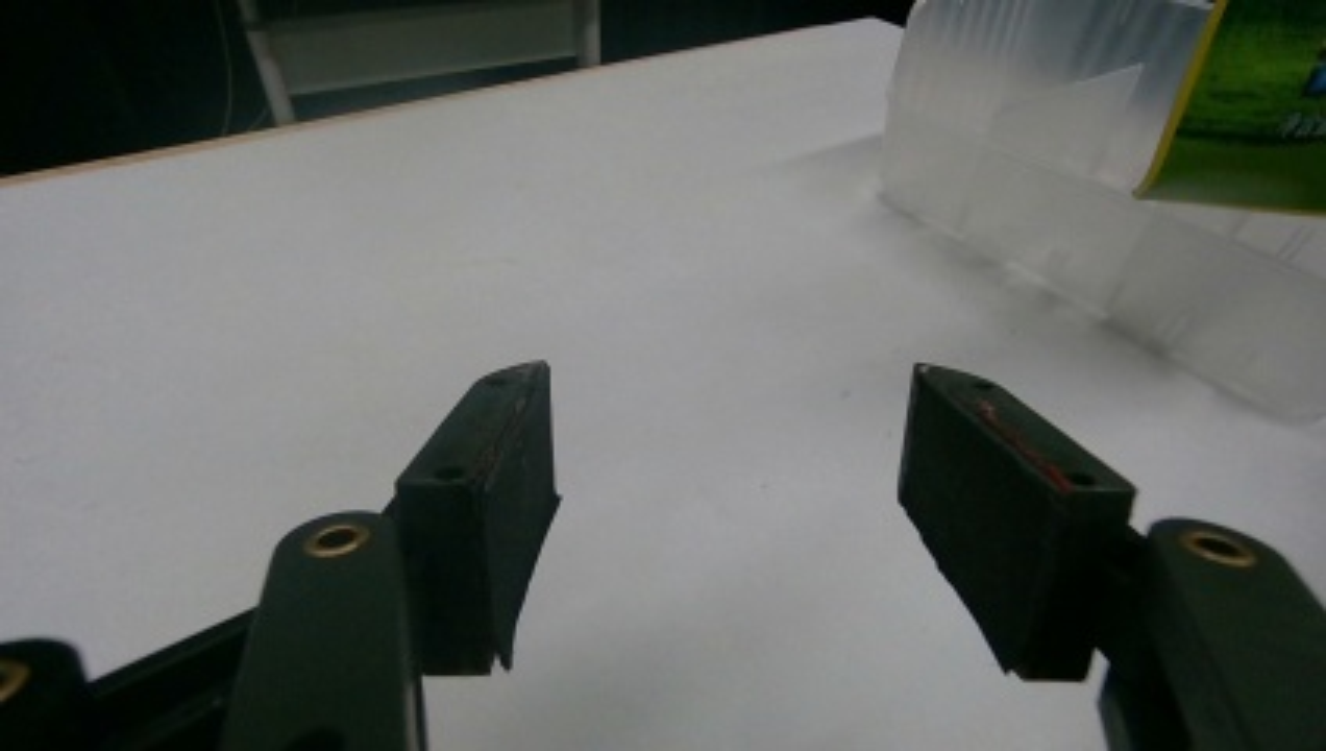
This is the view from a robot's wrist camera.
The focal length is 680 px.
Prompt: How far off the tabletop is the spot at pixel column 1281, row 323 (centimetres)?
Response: 3.6

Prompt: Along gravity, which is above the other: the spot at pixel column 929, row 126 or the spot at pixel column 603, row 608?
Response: spot at pixel column 929, row 126

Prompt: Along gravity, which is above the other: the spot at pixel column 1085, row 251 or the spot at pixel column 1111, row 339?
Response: spot at pixel column 1085, row 251

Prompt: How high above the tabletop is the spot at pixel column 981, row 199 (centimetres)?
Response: 2.8

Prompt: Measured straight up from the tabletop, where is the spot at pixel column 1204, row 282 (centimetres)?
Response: 3.7

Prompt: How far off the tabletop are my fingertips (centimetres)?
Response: 8.9

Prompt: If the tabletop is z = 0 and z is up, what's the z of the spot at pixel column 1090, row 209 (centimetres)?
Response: 4.5

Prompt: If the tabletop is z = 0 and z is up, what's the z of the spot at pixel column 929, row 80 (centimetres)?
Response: 5.3

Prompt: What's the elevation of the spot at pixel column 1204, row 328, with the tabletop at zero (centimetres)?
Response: 2.1

